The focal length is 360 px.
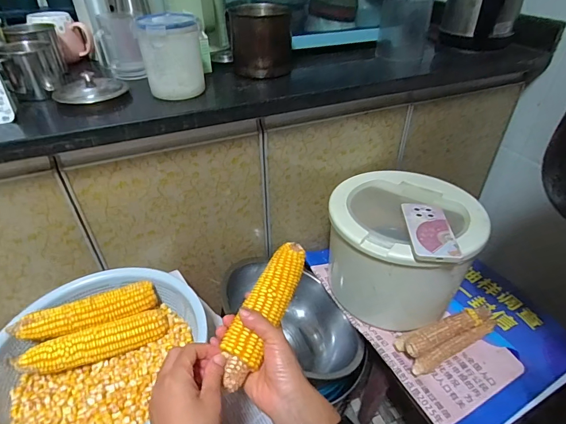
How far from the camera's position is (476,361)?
66.6 cm

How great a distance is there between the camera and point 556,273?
3.334ft

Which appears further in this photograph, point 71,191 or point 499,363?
point 499,363

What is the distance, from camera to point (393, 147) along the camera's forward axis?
2.719 feet

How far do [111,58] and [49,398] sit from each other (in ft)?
1.874

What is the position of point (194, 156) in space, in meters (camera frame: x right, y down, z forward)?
(-0.159, -0.099, 0.643)

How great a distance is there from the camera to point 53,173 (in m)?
0.560

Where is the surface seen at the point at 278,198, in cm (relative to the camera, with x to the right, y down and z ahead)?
(-1.1, -2.9, 77.5)

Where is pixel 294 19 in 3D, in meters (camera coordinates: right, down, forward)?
(0.026, -0.450, 0.836)

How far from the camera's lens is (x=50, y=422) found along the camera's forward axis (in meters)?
0.460

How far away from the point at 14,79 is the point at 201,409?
23.24 inches

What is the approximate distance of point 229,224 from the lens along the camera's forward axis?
29.89 inches

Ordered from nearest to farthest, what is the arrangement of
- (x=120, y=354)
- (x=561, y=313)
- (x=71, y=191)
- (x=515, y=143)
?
(x=120, y=354) < (x=71, y=191) < (x=515, y=143) < (x=561, y=313)

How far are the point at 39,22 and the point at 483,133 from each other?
1.042 meters

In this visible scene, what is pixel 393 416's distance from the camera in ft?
3.067

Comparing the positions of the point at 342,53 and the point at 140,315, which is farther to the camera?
the point at 342,53

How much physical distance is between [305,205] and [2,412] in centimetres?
61.4

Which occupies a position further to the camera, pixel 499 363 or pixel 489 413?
pixel 499 363

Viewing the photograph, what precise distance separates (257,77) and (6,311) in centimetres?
63.7

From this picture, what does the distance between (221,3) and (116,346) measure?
69.6cm

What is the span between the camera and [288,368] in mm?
397

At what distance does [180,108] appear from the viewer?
631 mm

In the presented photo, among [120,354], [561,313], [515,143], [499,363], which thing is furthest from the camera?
[561,313]
